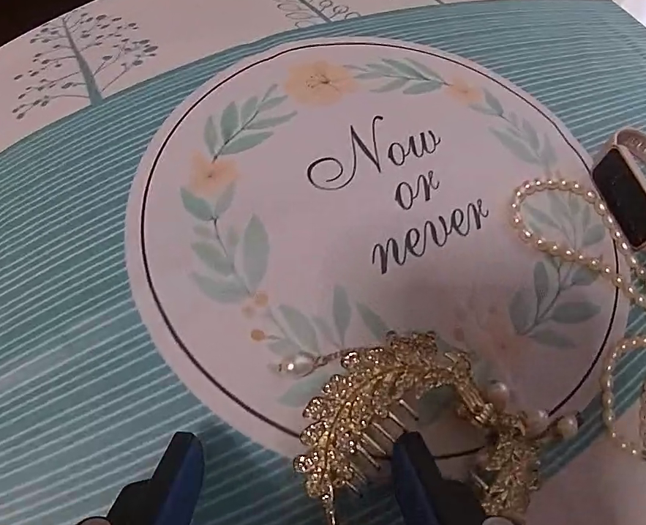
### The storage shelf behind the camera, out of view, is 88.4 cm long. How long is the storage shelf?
88.4 cm

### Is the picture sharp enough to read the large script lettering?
Yes, the image is a little soft, but the lettering is still easy to read.

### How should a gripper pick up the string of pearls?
Grip it gently and lift it slowly so the strand doesn't snag or break.

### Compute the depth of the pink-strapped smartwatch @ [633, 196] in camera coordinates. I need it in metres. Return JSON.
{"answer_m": 0.158}

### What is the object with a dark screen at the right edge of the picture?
It is a smartwatch with a light pinkish strap.

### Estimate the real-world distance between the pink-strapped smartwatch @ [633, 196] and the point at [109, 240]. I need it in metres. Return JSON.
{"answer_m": 0.213}

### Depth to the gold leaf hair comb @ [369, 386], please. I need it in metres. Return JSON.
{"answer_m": 0.124}

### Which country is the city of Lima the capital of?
Lima is the capital of Peru.

